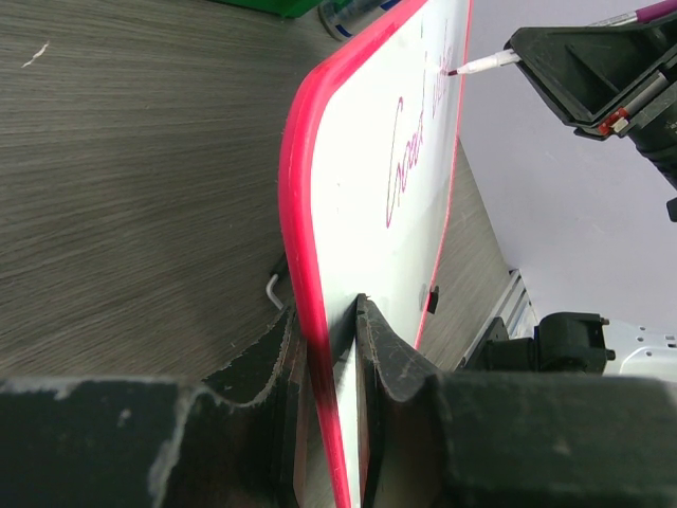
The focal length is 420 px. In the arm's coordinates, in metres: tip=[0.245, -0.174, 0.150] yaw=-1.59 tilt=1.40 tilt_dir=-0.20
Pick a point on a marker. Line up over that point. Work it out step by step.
Marker: at (642, 18)
Spot straight below the gripper: (151, 360)
Offset right in the image ≈ 0.171 m
Offset up in the image ≈ 0.219 m
Image right, in the arm's axes = (cos(yaw), sin(yaw)) = (cos(-1.59), sin(-1.59)) = (-0.019, -1.000)
Image up, in the arm's axes = (-sin(yaw), cos(yaw)) = (1.000, -0.019)
Move = offset right × image right + offset up × image up = 0.171 × (-0.019, -1.000) + 0.219 × (1.000, -0.019) = (0.216, -0.175) m
Target = tip + move = (0.245, -0.174) + (0.216, -0.175) = (0.461, -0.349) m
Distance to move = √(0.216² + (-0.175)²) = 0.278 m
Lined up to begin with (within 0.02 m)? 0.278 ≥ 0.02, so no
